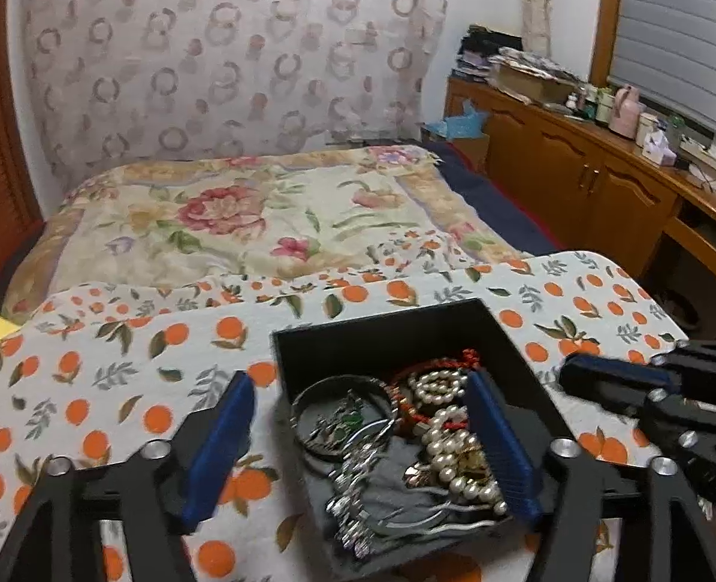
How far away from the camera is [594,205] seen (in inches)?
48.74

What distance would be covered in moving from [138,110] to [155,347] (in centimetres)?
185.2

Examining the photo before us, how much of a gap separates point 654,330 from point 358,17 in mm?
1966

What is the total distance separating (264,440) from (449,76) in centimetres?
231.2

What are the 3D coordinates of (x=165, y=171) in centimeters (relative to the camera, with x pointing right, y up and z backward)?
(-67.1, 41.1, -110.5)

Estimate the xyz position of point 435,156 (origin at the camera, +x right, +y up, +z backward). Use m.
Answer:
(0.297, 0.513, -1.319)

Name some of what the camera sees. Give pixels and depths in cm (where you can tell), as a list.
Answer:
- floral blanket (254,214): 95.1 cm
- silver bangle (338,388)
- black open box (380,334): 21.2 cm
- orange-print cloth (122,370): 22.3 cm
- pearl string (446,430)
- silver leaf-shaped hair ornament (353,534): 14.5 cm

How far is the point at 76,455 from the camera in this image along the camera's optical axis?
0.546 feet

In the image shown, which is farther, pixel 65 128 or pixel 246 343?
pixel 65 128

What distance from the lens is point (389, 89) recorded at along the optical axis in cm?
185.6

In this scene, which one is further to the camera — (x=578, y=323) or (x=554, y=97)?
(x=554, y=97)

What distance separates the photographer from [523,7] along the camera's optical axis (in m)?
1.49

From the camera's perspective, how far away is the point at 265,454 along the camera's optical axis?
0.19m

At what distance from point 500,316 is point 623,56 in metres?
1.95

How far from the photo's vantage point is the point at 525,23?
1.52 m

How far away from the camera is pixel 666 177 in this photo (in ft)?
2.93

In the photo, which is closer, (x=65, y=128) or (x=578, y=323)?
(x=578, y=323)

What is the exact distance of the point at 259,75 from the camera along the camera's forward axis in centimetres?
161.9
